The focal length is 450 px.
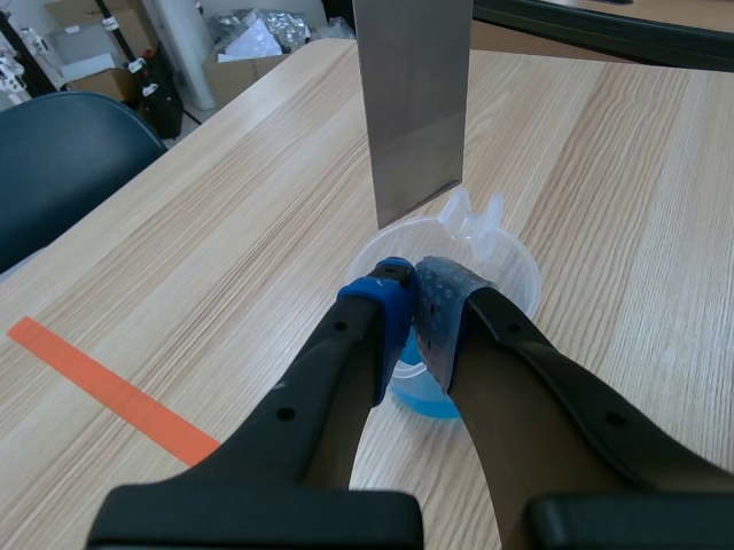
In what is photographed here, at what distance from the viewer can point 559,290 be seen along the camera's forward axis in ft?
1.015

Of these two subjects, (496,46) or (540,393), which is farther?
(496,46)

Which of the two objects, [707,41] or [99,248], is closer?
[99,248]

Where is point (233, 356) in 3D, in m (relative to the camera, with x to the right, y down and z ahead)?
(-0.095, 0.051, 0.312)

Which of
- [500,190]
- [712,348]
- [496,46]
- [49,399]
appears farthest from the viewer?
[496,46]

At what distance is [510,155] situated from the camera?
415 mm

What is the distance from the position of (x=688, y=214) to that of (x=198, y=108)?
230.0 centimetres

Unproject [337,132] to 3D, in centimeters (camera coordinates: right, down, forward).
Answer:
(-3.6, -16.2, 48.3)

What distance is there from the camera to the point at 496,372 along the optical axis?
8.2 centimetres

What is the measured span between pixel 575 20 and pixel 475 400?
634mm

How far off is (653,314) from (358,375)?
0.277 metres

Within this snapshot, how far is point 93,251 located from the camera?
41.0 cm

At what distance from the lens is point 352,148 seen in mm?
458

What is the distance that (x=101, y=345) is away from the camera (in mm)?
336

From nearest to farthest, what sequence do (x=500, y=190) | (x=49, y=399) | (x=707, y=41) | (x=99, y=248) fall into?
(x=49, y=399)
(x=500, y=190)
(x=99, y=248)
(x=707, y=41)

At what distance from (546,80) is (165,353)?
0.466 m

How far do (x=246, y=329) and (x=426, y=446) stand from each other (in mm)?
153

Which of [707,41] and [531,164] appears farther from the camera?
[707,41]

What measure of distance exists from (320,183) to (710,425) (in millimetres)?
343

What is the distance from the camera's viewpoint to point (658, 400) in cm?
25.1

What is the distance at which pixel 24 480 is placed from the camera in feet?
0.901

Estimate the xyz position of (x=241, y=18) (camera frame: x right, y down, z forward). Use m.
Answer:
(-0.602, -1.230, 2.075)

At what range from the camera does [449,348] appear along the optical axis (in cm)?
10.0
